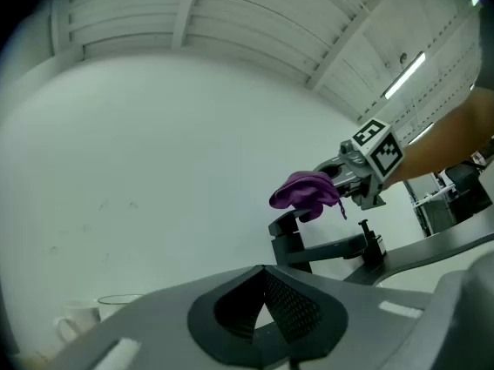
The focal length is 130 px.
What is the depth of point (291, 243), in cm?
20.7
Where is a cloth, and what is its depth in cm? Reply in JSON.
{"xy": [305, 191], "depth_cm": 19.0}
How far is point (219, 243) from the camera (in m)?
0.23
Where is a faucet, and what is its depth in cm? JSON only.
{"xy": [320, 252], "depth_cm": 14.3}
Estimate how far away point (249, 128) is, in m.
0.43
